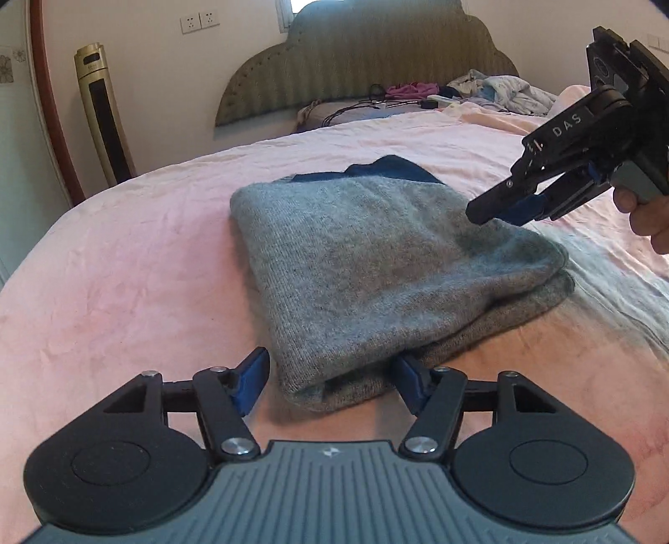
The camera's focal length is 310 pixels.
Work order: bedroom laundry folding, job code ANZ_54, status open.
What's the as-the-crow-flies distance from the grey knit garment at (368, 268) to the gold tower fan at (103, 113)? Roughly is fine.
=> Around 121 centimetres, point to point.
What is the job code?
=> The job code is ANZ_54.
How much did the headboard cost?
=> The photo can't tell us what the headboard cost.
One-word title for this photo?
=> Laundry
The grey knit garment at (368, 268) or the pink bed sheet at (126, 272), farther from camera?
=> Farther: the pink bed sheet
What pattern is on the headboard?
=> Vertical stripes
